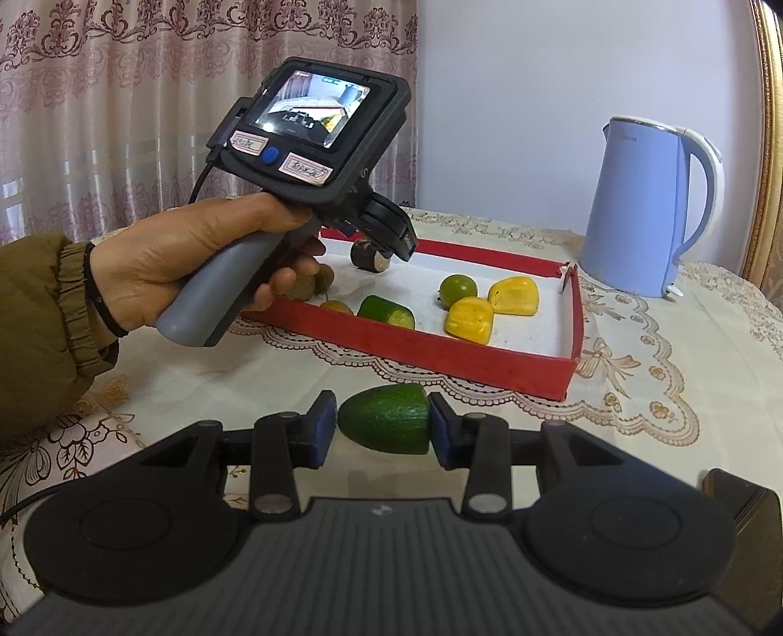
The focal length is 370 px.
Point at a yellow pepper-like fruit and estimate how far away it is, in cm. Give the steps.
Position in the image: (471, 316)
Endpoints: (448, 311), (492, 324)
Apparent size = sqrt((492 - 448)^2 + (324 - 311)^2) = 46 px
Actual size: about 3.9 cm
Distance = focal length * actual size / apparent size = 370 * 3.9 / 46 = 31.4 cm
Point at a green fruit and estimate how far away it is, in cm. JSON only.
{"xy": [381, 418], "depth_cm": 13.0}
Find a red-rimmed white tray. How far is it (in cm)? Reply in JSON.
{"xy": [528, 341], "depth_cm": 29.0}
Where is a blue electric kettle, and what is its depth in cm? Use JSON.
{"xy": [634, 248], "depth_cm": 37.9}
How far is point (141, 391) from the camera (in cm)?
22.0
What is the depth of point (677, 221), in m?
0.34
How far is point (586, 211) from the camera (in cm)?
100.5
